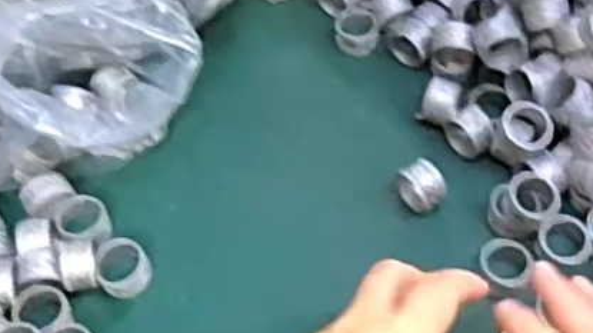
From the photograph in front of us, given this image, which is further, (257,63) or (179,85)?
(257,63)

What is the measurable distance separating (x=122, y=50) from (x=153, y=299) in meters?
0.152

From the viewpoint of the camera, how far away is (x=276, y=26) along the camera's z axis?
1.853ft

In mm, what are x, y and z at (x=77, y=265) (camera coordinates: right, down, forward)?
(-114, 51, 448)

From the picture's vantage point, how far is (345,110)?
0.525m

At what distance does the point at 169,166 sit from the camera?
1.669ft

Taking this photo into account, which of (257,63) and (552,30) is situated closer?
(552,30)

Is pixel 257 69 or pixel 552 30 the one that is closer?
pixel 552 30

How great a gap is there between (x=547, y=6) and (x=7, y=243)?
1.100 feet

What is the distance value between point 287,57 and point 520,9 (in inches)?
6.02

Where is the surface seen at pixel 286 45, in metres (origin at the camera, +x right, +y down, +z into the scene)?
(-0.006, -0.081, 0.557)

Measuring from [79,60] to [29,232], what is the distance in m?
0.112

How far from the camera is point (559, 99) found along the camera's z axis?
0.473 m

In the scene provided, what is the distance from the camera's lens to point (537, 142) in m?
0.465

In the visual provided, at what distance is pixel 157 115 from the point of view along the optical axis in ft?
1.484

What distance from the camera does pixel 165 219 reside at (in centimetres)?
49.4

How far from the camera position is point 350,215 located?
0.485 metres

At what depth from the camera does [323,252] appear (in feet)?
1.571

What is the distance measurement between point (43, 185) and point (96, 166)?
3.8 cm

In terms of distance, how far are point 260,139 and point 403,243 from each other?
0.111m

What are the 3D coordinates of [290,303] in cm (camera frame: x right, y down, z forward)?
(-0.3, 7.6, 46.6)
